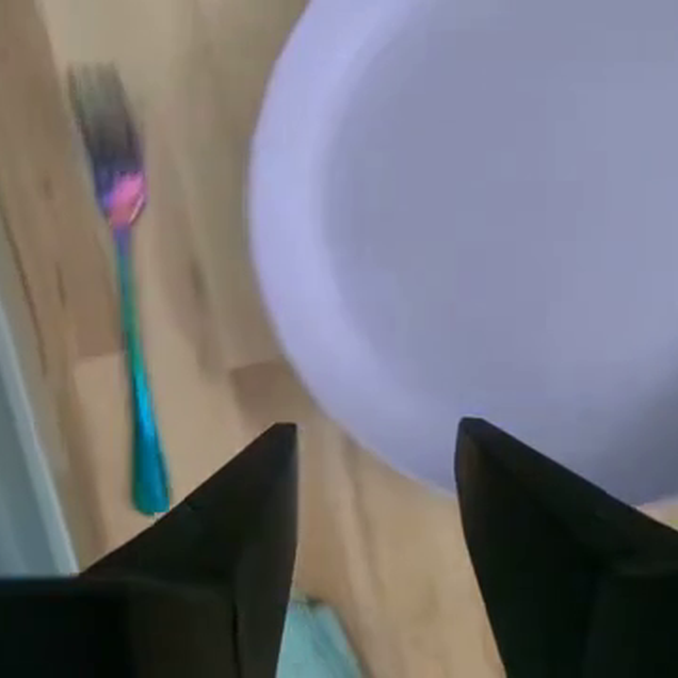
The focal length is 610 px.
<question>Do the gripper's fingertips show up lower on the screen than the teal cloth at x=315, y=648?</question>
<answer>No.</answer>
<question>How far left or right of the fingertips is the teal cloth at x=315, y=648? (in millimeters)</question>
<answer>12 mm left.</answer>
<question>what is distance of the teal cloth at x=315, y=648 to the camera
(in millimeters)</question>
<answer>About 282 mm.</answer>
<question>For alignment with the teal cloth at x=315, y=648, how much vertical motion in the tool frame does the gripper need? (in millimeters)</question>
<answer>178 mm down.</answer>
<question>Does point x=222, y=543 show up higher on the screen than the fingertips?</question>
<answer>No.</answer>
